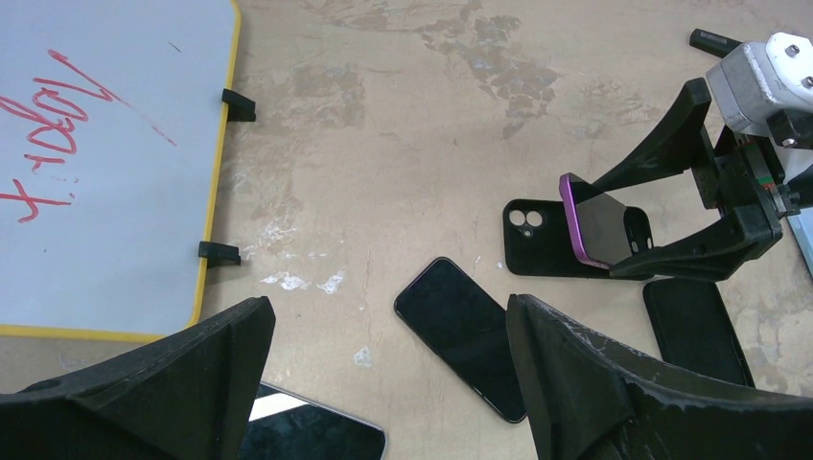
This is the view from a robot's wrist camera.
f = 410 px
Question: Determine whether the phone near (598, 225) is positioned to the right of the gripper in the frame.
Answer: yep

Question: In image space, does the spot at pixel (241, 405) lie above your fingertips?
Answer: nope

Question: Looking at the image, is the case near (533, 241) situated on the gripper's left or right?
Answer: right

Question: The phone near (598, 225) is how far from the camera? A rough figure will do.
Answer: 32 centimeters

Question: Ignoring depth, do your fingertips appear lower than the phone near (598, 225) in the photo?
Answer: yep

